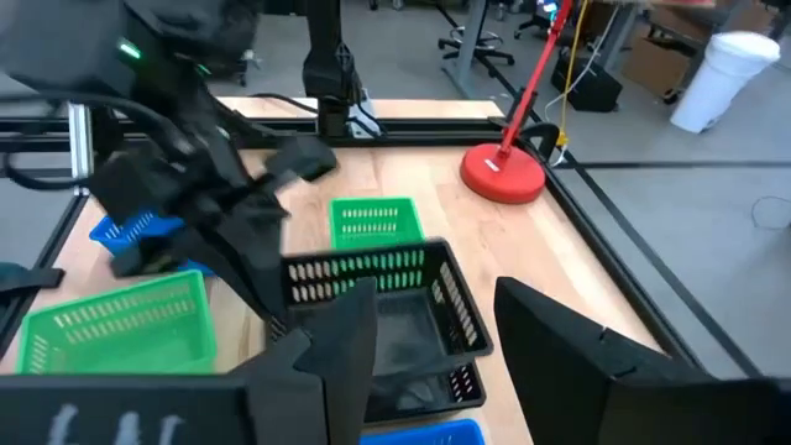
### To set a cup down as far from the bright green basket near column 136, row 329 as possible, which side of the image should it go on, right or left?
right

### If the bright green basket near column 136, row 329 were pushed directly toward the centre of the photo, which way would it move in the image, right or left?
right

